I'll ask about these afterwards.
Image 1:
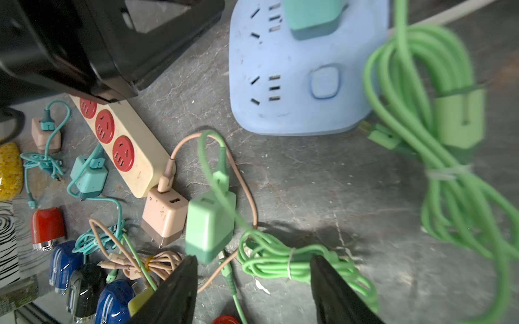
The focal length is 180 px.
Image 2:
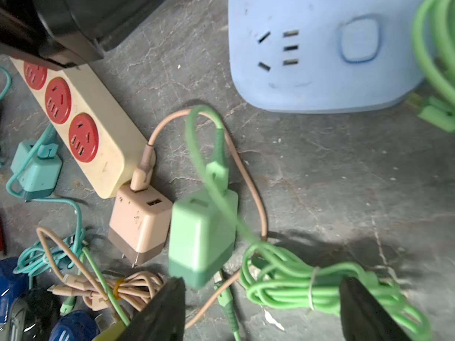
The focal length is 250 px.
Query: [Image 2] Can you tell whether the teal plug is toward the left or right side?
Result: Left
